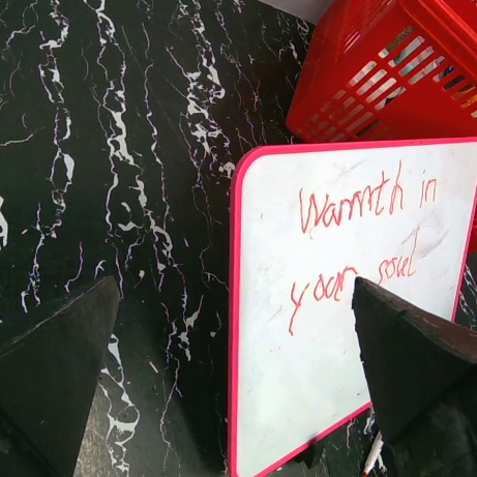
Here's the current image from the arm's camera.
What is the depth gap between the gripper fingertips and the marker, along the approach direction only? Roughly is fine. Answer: around 11 mm
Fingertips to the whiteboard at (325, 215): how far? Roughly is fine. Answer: around 180 mm
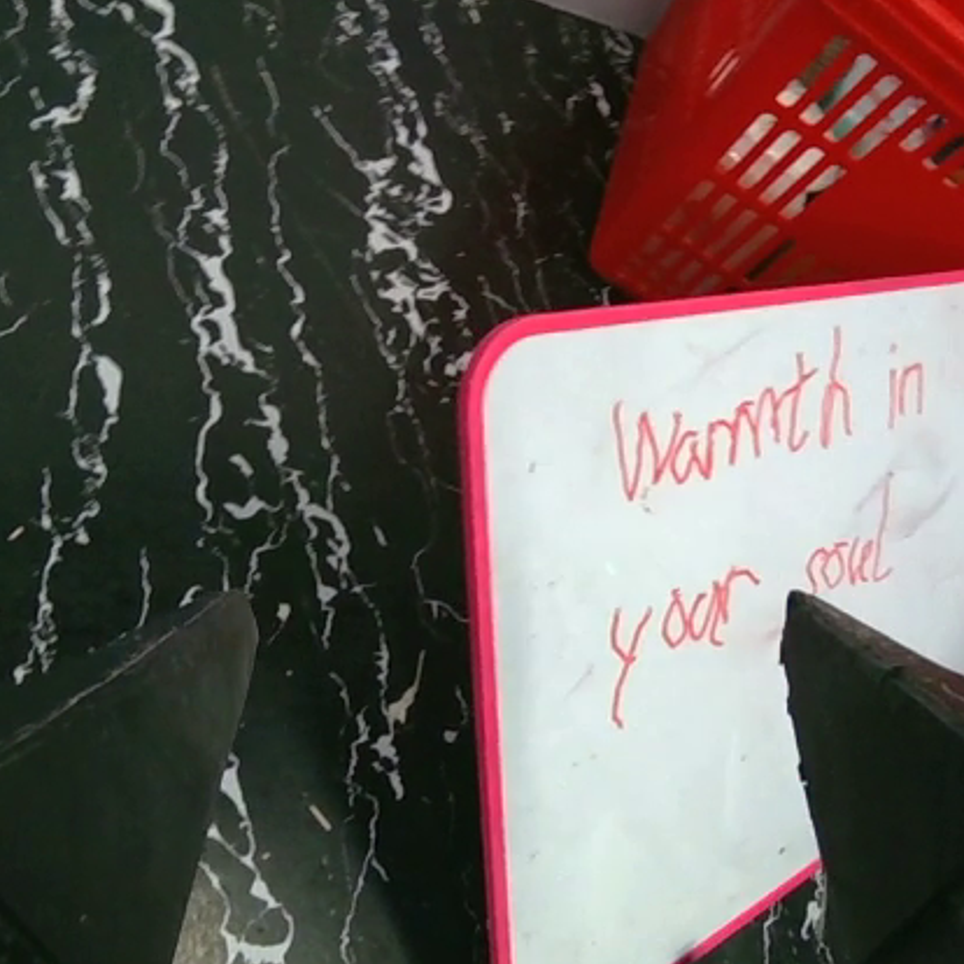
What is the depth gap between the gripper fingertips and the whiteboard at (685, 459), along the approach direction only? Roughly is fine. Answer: around 135 mm
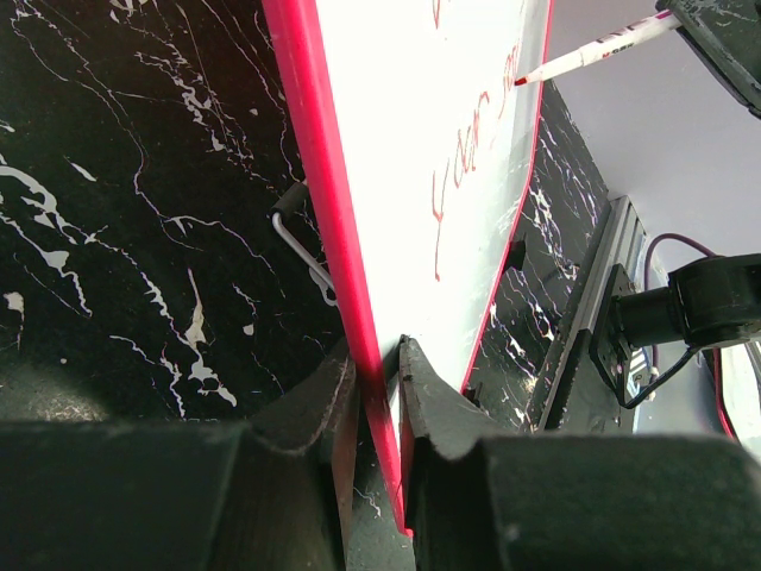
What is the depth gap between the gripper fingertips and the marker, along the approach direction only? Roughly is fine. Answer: around 164 mm
